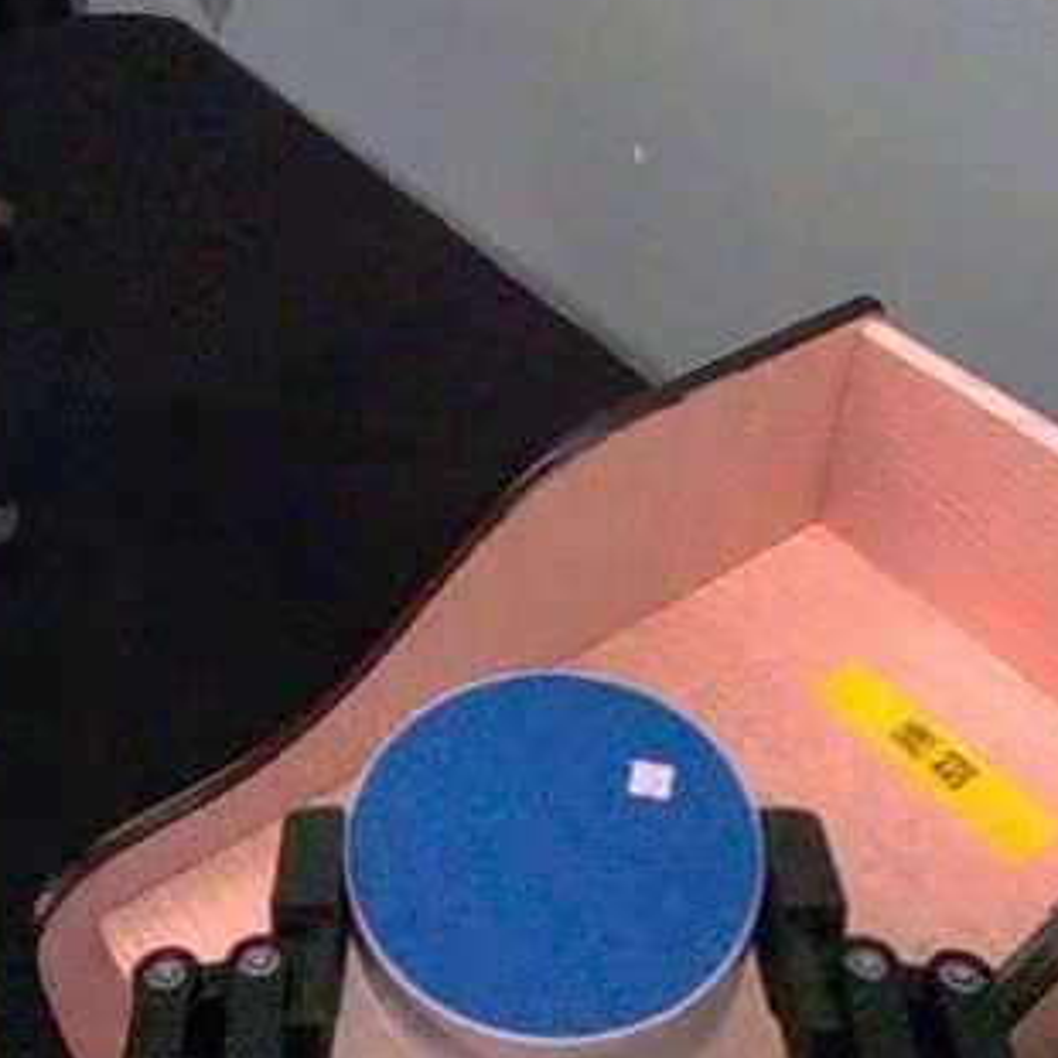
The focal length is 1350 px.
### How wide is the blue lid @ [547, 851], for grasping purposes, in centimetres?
4.6

